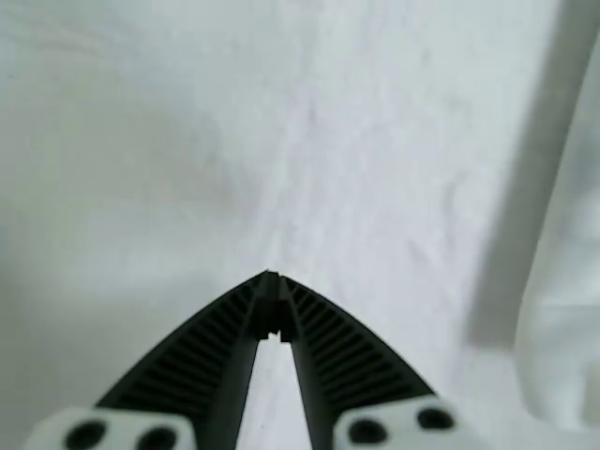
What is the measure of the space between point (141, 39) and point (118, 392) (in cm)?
11.8

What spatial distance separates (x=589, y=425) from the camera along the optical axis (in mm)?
160

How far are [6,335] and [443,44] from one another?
0.650 feet

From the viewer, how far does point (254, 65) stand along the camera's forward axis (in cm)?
14.6

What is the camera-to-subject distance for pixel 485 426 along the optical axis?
163 mm

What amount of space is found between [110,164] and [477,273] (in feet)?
0.457

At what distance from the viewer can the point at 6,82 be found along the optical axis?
15.3 cm

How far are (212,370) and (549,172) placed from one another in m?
0.127

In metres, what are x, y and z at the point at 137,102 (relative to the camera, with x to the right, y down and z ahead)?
(-0.058, -0.043, 0.151)

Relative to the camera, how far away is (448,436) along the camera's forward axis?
0.073 m

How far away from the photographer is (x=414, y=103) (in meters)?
0.145

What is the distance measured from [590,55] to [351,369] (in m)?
0.130

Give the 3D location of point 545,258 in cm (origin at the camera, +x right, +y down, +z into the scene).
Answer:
(8.7, 1.2, 15.0)

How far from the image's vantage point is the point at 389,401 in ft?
0.266

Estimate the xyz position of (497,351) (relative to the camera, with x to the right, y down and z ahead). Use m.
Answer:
(0.073, 0.047, 0.157)

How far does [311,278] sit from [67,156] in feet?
0.331

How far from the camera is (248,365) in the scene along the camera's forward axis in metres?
0.111

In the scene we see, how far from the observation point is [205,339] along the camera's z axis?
10.0 cm
